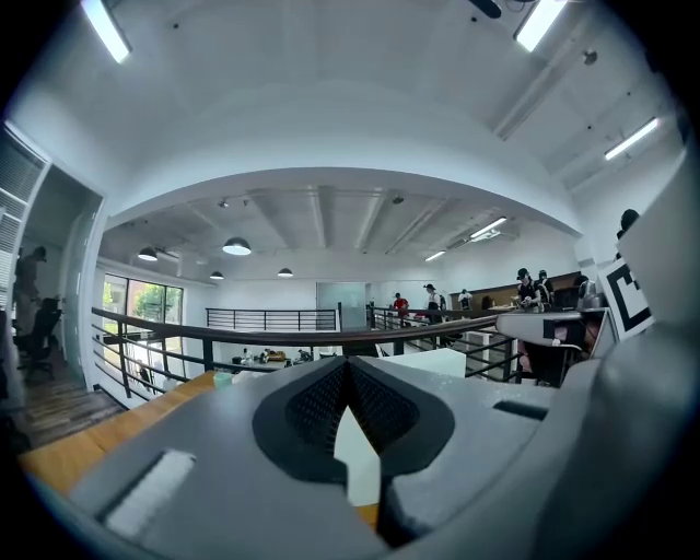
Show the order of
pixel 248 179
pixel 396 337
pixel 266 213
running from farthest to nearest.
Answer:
pixel 266 213 → pixel 248 179 → pixel 396 337

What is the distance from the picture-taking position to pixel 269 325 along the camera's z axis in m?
6.776

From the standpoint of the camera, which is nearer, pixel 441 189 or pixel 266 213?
pixel 441 189

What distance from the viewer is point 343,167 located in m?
1.134

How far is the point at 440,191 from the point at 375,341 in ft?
4.772

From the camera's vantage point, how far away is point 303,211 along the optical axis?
4.270 meters

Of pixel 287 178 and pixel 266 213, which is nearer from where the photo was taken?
pixel 287 178

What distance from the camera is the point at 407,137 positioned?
1.292m

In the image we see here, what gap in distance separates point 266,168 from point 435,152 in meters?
1.568

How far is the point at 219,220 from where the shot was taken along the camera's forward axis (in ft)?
13.015

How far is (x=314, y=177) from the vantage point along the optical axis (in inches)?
47.79

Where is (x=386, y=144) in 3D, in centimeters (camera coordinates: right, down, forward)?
(36.0, -118.9, 123.6)

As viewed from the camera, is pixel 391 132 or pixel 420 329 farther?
pixel 391 132

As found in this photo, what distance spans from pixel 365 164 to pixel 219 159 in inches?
52.70

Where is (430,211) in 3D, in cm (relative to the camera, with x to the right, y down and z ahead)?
(227.3, -175.8, 403.1)

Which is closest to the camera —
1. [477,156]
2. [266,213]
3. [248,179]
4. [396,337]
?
[396,337]

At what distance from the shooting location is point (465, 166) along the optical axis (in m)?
1.285

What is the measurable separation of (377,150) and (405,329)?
1460 millimetres

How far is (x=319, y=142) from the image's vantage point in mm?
1183

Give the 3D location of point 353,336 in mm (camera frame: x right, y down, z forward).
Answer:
(43, 372, 978)

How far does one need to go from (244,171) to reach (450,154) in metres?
1.943

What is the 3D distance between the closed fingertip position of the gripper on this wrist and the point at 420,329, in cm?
106.5

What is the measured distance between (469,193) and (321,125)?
159.2cm

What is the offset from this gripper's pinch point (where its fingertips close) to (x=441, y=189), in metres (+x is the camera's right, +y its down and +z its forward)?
(0.879, -0.866, 1.208)

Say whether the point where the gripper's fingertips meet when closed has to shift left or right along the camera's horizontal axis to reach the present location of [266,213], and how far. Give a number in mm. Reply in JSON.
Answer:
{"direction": "left", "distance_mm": 2238}

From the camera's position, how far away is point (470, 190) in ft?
4.166

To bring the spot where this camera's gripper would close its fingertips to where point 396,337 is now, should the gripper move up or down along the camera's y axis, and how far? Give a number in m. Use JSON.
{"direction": "down", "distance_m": 0.336}
